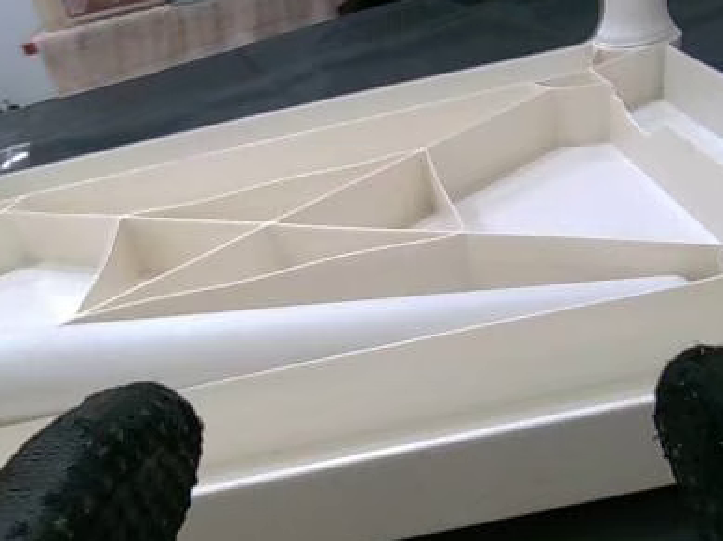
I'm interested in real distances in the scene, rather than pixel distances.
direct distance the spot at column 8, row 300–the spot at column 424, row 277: 23cm
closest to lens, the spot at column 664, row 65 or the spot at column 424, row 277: the spot at column 424, row 277
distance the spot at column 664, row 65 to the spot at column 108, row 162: 33cm
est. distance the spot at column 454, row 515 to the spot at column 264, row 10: 117cm
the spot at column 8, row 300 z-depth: 39cm
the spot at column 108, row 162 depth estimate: 46cm
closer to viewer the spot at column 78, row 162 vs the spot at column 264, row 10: the spot at column 78, row 162
